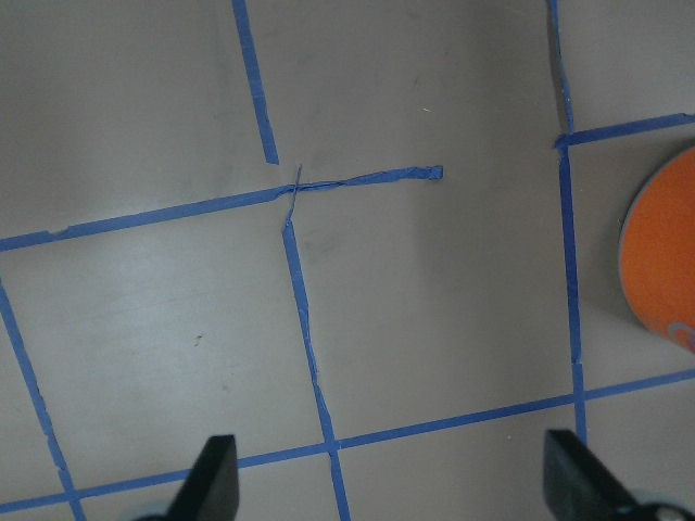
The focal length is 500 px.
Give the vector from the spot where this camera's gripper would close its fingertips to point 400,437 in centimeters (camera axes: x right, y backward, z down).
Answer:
(3.5, -31.0, 10.6)

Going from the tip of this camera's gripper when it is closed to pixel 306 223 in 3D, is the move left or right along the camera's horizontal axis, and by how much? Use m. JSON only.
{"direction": "left", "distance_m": 0.048}

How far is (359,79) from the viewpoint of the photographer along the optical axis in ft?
1.305

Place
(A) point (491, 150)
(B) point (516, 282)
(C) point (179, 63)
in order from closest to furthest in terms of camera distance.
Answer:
(C) point (179, 63)
(A) point (491, 150)
(B) point (516, 282)

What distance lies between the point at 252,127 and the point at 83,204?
151 millimetres

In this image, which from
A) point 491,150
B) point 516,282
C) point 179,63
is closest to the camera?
point 179,63

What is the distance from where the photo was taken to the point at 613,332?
46.0 cm

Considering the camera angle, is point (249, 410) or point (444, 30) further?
point (249, 410)

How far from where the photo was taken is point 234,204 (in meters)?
0.413

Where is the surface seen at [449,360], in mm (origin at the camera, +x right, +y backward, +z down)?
(90, -456, 89)

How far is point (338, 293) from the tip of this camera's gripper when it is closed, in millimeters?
278

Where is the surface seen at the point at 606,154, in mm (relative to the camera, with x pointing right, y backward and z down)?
(216, -423, -91)

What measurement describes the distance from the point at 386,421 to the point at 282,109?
0.952 feet

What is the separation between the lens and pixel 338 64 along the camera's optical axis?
39.4 centimetres

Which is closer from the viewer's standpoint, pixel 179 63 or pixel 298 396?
pixel 179 63

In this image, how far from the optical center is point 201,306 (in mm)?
431

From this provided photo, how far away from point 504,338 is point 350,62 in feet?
0.890

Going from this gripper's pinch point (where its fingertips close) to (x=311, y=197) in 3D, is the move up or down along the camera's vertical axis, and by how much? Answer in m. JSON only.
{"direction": "up", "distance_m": 0.112}

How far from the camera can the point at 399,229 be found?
0.426m

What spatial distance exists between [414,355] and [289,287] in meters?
0.128

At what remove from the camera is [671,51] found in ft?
1.337

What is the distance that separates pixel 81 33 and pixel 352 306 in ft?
0.986

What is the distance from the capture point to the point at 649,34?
40.4 cm

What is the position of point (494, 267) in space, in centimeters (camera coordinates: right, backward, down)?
(12.7, -43.9, 0.5)

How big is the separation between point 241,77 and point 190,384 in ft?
0.867

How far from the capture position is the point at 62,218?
1.339ft

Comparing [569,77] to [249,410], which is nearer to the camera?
[569,77]
